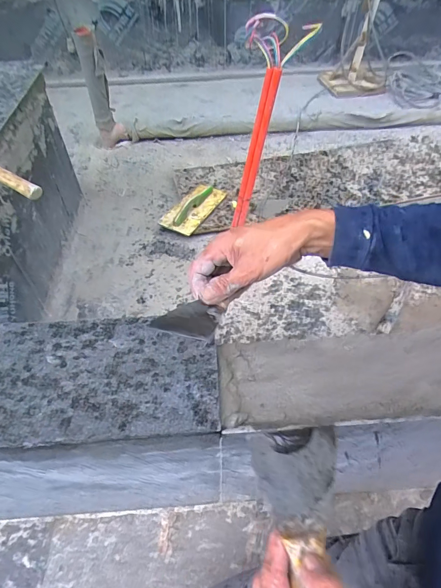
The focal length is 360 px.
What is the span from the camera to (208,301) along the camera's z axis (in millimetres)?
368

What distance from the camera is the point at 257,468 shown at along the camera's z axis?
0.278 meters

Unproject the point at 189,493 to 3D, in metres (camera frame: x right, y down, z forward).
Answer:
(-0.056, 0.353, 0.631)

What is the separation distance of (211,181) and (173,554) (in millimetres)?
1546

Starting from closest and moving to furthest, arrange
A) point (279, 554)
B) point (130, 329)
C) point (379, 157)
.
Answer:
point (279, 554)
point (130, 329)
point (379, 157)

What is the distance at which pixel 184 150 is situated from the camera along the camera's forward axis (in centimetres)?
216.9

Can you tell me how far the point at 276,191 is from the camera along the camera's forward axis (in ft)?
5.847

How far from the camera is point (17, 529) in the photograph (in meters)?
0.707

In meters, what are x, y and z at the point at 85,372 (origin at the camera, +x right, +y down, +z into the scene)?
(-0.177, 0.102, 0.465)

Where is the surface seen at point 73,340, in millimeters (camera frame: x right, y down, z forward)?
(-205, 65, 498)

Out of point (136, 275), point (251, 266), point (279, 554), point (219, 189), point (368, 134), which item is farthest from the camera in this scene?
point (368, 134)

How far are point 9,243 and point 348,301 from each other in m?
1.109

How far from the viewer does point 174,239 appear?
1535mm

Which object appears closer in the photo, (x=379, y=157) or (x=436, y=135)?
(x=379, y=157)

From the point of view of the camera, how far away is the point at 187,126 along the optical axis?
7.290ft

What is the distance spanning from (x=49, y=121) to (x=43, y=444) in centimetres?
130.3

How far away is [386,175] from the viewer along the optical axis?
188.9cm

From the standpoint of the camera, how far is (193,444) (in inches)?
17.21

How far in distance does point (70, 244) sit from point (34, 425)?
3.942ft

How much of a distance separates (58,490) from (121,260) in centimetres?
102.9

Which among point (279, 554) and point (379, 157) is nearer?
point (279, 554)

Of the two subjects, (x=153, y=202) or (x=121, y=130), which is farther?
(x=121, y=130)

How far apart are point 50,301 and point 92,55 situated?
55.25 inches
